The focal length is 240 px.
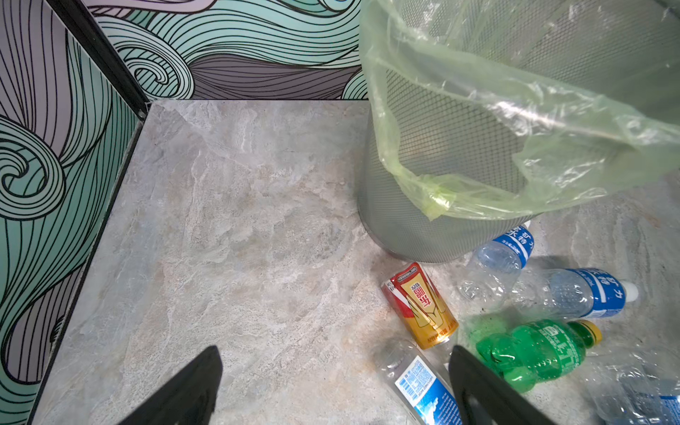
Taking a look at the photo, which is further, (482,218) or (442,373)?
(442,373)

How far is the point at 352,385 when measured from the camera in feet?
1.011

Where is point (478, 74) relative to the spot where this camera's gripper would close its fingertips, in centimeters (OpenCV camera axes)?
(7.2, -11.7, 2.4)

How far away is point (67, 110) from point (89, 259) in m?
0.229

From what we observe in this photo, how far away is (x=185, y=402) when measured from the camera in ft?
0.229

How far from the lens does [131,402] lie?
28.9cm

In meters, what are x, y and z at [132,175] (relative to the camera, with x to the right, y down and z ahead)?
(-0.361, -0.072, 0.425)

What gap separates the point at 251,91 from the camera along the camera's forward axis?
1.766 ft

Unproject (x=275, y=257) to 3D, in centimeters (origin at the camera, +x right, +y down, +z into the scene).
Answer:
(-9.4, 5.7, 37.6)

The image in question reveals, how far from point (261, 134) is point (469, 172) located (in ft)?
1.377

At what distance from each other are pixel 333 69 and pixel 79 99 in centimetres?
45.8

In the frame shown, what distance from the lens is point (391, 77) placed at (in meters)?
0.156

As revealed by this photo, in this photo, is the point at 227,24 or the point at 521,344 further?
the point at 227,24

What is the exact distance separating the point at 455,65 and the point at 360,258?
29.2 centimetres

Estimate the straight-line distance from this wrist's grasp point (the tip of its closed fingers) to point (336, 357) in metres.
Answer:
0.258

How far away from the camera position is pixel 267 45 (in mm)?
467

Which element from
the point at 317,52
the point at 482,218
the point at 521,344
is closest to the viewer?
the point at 482,218

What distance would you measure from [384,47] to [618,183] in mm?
177

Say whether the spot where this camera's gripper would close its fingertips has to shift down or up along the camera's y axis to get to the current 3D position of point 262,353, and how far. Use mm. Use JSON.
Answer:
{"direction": "down", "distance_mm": 116}

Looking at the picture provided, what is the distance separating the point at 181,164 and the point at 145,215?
10.5 cm

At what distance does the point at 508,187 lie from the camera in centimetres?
15.1

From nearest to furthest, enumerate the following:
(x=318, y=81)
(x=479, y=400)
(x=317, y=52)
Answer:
(x=479, y=400) → (x=317, y=52) → (x=318, y=81)

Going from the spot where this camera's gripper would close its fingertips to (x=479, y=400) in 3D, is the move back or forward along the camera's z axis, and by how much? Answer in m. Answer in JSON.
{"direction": "back", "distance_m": 0.018}

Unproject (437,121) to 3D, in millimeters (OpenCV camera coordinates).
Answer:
(67, -59, 155)

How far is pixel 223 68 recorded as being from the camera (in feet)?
1.621

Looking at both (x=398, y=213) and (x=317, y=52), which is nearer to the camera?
(x=398, y=213)

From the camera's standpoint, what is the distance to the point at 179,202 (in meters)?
0.409
